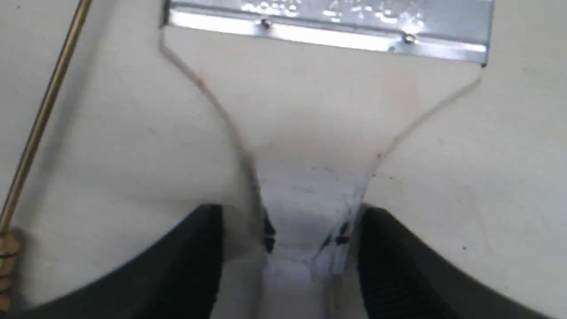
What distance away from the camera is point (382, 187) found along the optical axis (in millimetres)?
123

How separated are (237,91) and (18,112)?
0.214ft

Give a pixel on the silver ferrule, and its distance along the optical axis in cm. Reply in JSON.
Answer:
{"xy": [328, 22], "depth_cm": 11.8}

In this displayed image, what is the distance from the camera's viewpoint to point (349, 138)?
0.120m

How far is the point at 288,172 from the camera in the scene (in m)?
0.119

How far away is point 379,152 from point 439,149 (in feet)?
0.064

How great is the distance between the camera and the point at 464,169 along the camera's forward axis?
124mm

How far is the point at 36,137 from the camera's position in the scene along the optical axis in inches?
4.43

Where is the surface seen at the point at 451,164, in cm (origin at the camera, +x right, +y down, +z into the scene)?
(5.2, 0.4, 12.4)

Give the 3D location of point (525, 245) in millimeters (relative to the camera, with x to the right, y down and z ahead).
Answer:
(76, 30, 125)

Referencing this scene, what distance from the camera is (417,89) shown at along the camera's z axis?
0.120 meters

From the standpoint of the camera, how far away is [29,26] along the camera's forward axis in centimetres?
11.8

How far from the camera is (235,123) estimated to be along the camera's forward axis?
0.389ft

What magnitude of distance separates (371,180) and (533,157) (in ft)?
0.169
